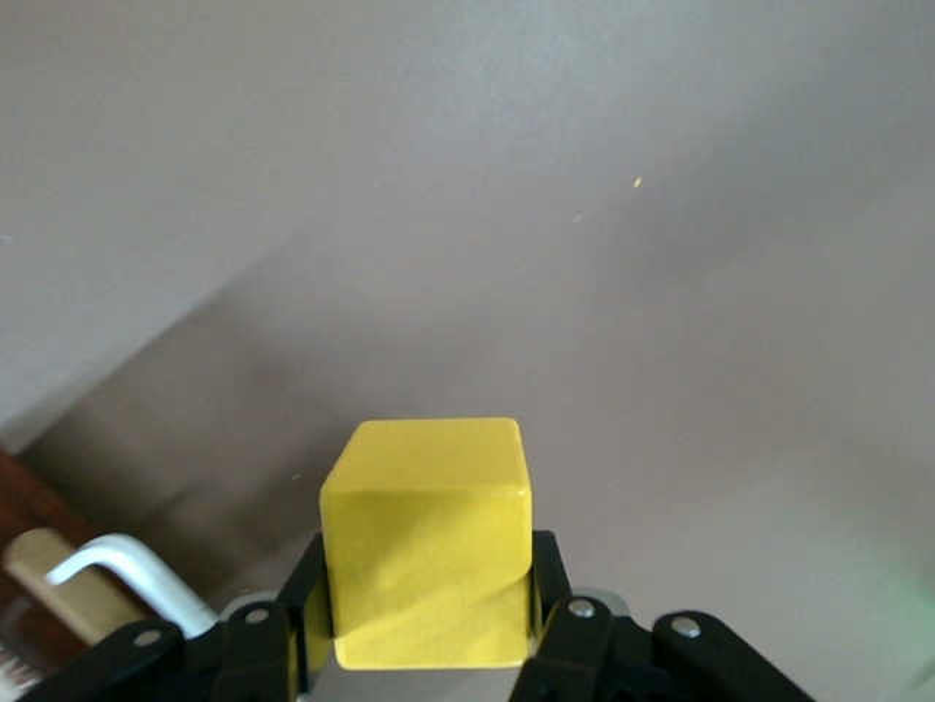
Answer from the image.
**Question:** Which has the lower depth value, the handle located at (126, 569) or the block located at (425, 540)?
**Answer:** It looks like the block is nearer.

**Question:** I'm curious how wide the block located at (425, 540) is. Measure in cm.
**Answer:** 5.0 cm wide.

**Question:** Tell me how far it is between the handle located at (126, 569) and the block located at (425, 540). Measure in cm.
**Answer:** My estimate is 19.8 cm.

